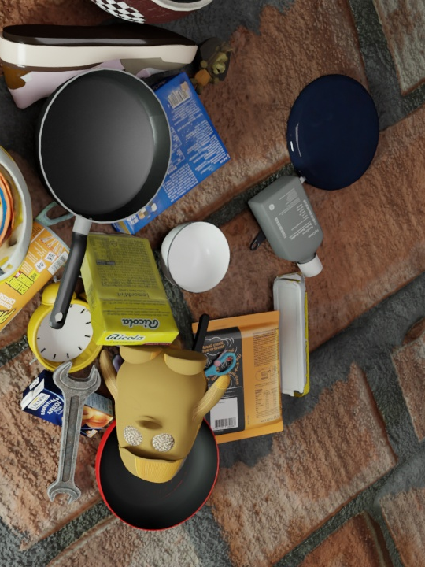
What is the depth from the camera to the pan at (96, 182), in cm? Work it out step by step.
Edges: (47, 101), (63, 325)
Physical span parallel to the image plane ≈ 30.6 cm
Span in the image = √((63 - 47)² + (325 - 101)²) = 225 px
Focal length ≈ 720 px
Depth = focal length × physical span / span in the image = 720 × 30.6 / 225 = 97.9 cm
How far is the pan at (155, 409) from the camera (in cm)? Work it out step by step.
Edges: (207, 315), (137, 528)
Physical span parallel to the image plane ≈ 36.3 cm
Span in the image = √((207 - 137)² + (528 - 315)²) = 224 px
Depth = focal length × physical span / span in the image = 720 × 36.3 / 224 = 116.7 cm
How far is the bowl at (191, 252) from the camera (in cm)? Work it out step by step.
Edges: (196, 221), (196, 292)
Physical span parallel to the image plane ≈ 11.4 cm
Span in the image = 292 - 221 = 71 px
Depth = focal length × physical span / span in the image = 720 × 11.4 / 71 = 115.6 cm
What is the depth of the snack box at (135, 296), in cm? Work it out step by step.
Edges: (129, 234), (129, 345)
Physical span parallel to the image plane ≈ 16.3 cm
Span in the image = 345 - 234 = 111 px
Depth = focal length × physical span / span in the image = 720 × 16.3 / 111 = 105.7 cm
